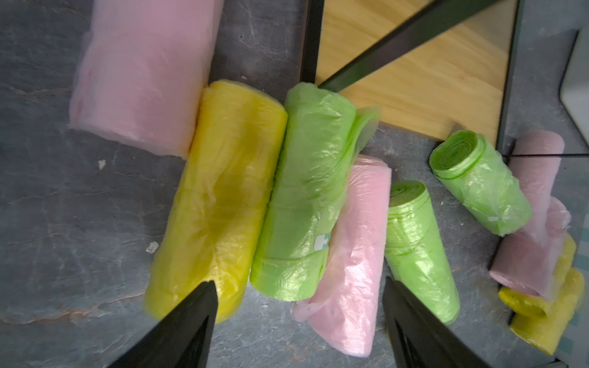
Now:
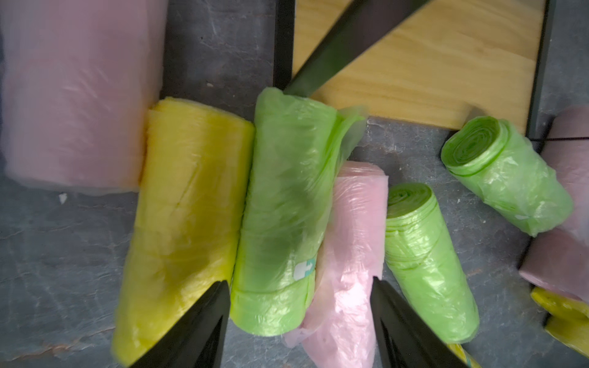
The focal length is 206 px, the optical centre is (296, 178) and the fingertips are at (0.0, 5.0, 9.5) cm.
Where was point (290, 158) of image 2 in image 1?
[318, 142]
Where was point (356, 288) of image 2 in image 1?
[363, 263]
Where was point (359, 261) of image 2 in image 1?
[367, 239]
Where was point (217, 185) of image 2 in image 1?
[257, 159]
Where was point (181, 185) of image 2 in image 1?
[228, 155]
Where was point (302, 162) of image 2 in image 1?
[328, 146]
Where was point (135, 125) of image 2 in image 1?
[193, 98]
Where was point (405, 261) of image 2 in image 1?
[401, 247]
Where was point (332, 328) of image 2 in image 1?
[341, 300]
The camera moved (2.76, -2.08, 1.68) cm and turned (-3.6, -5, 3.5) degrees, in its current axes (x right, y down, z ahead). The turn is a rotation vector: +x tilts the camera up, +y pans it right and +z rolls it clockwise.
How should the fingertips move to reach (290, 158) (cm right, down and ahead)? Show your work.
Same point in image 1: (318, 142)
Lens distortion: small
With the camera's turn undone = (318, 142) rotated by (3.6, 5, -3.5) degrees = (334, 126)
Disparity in x = 334 − 290 = 44 px
Pixels from centre = 334 − 296 = 38 px
Depth = (focal length × move right − pixels from centre × move ahead) ÷ disparity = (206 × 2.76 − 38 × 1.68) ÷ 44 = (568.56 − 63.84) ÷ 44 = 504.72 ÷ 44 = 11.5 cm
Right of the camera = (x − centre x) × depth ÷ focal length = (290 − 296) × 11.5 ÷ 206 = -0.3 cm
Down from the camera = (y − centre y) × depth ÷ focal length = (158 − 178) × 11.5 ÷ 206 = -1.1 cm
From the fingertips = (right, down, depth) − fingertips = (-0.3, -1.1, 11.5) − (0.0, 5.0, 9.5) = (-0.3, -6.1, 2.0) cm
Would the fingertips close on that exact spot? no
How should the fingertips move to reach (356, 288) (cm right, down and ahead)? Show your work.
Same point in image 1: (363, 263)
Lens distortion: small
With the camera's turn undone = (363, 263) rotated by (3.6, 5, -3.5) degrees = (386, 246)
Disparity in y = 246 − 288 = -42 px
Pixels from centre = 246 − 178 = 68 px
Depth = (focal length × move down − pixels from centre × move ahead) ÷ disparity = (206 × (-2.08) − 68 × 1.68) ÷ (-42) = (-428.48 − 114.24) ÷ (-42) = -542.72 ÷ (-42) = 12.9 cm
Right of the camera ≈ 3.7 cm
Down from the camera ≈ 6.5 cm
From the fingertips = (right, down, depth) − fingertips = (3.7, 6.5, 12.9) − (0.0, 5.0, 9.5) = (3.7, 1.5, 3.4) cm
Would the fingertips close on that exact spot? no
